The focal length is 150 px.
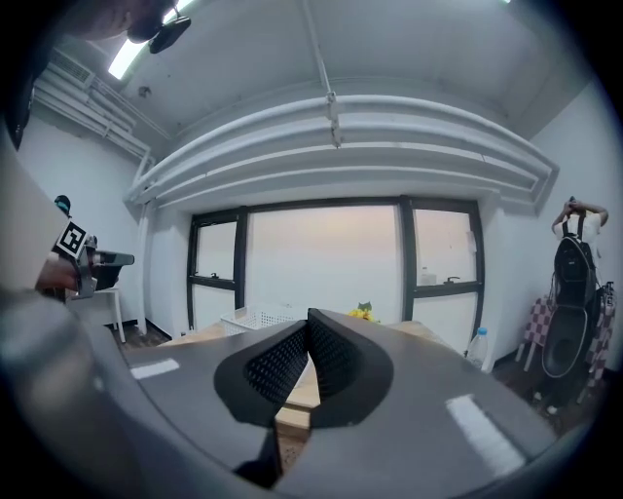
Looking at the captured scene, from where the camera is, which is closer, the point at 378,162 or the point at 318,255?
the point at 378,162

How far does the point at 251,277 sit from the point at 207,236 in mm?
876

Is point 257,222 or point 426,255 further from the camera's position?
point 257,222

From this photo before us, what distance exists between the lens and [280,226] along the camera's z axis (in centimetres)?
154.4

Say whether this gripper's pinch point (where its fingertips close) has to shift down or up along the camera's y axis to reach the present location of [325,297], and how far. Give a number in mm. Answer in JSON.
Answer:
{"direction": "down", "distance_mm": 428}

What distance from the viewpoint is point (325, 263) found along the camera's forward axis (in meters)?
1.410

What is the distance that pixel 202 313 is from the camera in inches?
64.77

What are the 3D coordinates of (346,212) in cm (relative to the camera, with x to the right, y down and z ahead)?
(34.0, -34.8, 141.8)

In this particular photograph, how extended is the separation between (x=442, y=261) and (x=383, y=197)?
33.71 inches

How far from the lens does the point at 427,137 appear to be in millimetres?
709

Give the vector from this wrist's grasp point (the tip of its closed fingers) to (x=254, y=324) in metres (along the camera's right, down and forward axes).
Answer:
(-0.281, 0.330, 0.559)

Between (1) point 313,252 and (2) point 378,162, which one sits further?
(1) point 313,252

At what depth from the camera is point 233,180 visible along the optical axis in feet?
4.342

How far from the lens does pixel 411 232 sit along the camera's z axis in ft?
3.950

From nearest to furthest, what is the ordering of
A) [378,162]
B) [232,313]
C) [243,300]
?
[232,313] → [378,162] → [243,300]

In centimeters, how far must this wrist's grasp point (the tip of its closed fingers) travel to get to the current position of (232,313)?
61.0

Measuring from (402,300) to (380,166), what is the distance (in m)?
1.212

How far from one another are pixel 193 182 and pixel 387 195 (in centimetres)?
208.5

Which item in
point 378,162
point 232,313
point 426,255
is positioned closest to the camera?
point 232,313

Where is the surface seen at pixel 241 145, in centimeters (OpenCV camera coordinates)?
(-52.6, -77.1, 91.8)

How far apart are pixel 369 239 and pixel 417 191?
2.065 feet

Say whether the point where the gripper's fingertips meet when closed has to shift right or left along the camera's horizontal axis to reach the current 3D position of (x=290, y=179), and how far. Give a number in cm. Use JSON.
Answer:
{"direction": "left", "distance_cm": 17.5}

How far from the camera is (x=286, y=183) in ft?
3.908

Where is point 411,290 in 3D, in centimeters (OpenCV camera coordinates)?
(89.1, 38.5, 114.7)

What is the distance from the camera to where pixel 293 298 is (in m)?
1.441

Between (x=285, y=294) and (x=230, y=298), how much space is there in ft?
2.311

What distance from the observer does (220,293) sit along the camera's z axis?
1.591m
